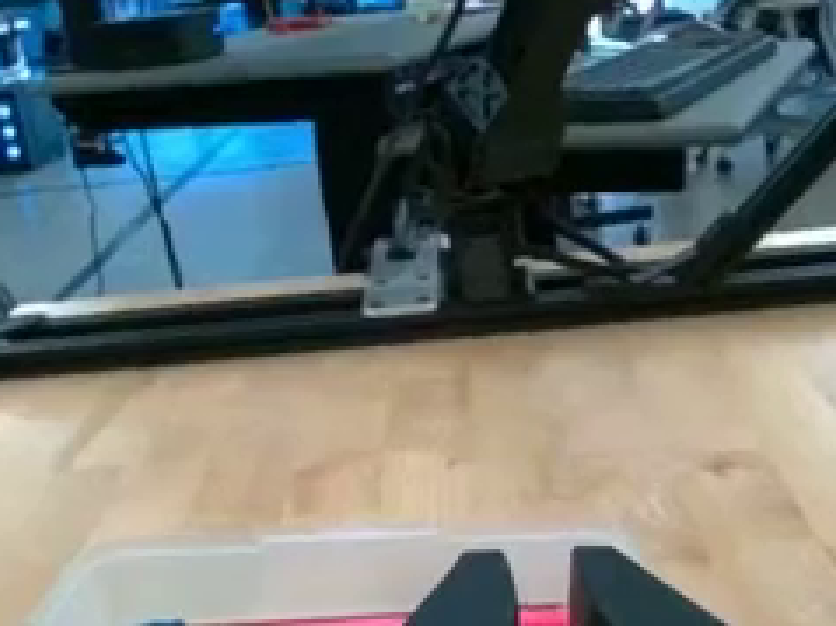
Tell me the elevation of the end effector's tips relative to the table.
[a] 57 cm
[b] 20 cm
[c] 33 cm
b
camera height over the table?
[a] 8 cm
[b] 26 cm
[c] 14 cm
b
